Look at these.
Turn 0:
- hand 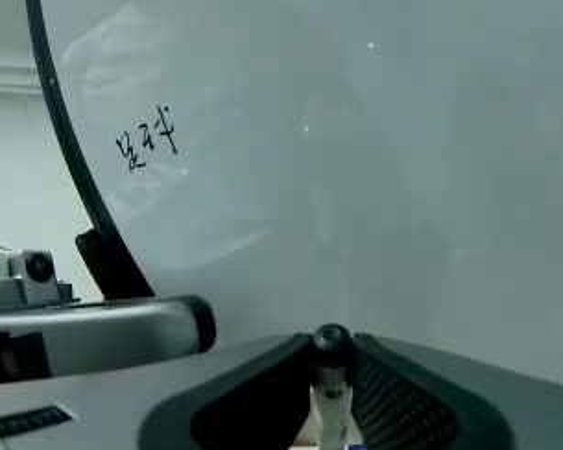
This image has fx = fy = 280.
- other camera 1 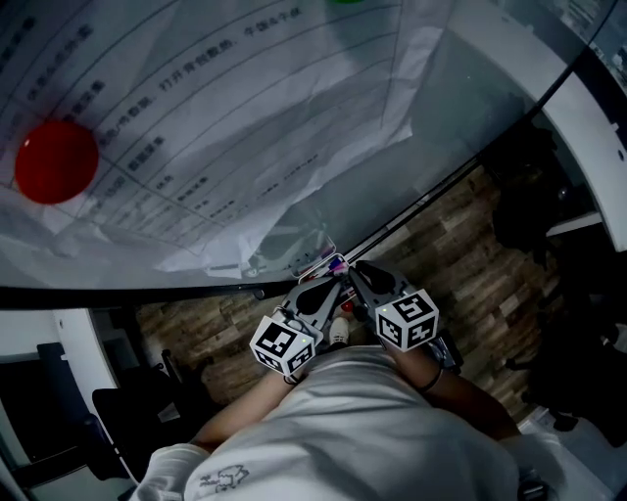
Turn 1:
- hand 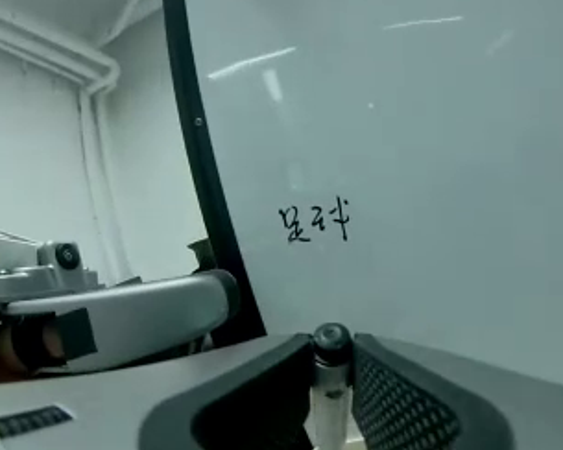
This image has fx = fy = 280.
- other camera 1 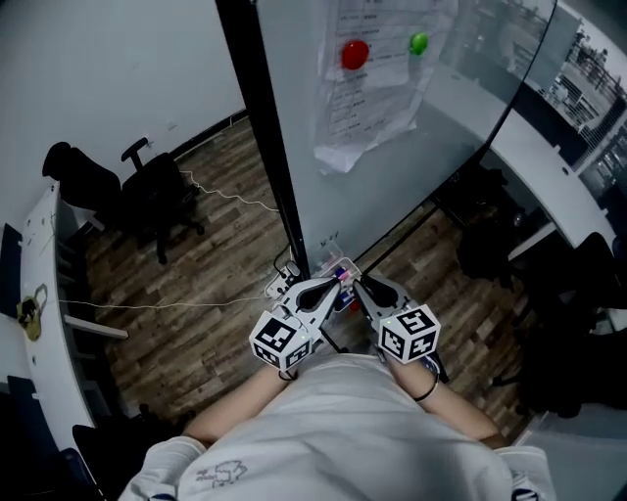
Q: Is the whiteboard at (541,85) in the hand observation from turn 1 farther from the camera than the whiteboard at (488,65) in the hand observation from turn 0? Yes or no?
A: Yes.
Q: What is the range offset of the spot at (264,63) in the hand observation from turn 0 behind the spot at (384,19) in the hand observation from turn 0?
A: 23mm.
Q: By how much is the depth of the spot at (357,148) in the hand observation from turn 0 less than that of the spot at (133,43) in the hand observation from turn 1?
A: 2178mm.
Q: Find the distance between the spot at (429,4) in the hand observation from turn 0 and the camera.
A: 96mm.
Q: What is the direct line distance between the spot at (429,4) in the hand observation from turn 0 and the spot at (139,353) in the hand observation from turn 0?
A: 192mm.
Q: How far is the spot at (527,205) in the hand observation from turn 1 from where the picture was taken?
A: 159mm.
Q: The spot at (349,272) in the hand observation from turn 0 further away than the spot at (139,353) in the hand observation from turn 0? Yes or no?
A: Yes.
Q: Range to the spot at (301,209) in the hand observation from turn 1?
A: 191mm.
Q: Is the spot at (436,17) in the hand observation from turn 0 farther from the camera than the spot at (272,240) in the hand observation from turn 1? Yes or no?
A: No.
